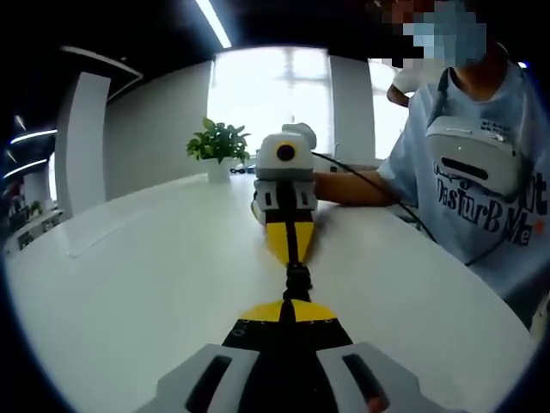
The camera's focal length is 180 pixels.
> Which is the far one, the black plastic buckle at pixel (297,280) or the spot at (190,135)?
spot at (190,135)
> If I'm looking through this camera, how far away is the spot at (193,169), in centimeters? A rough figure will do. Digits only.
235
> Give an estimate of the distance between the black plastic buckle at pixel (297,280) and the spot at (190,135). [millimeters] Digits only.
2738
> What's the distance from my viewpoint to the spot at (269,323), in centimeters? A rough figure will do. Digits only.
8
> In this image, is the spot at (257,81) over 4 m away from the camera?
No
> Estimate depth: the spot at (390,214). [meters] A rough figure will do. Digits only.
0.33
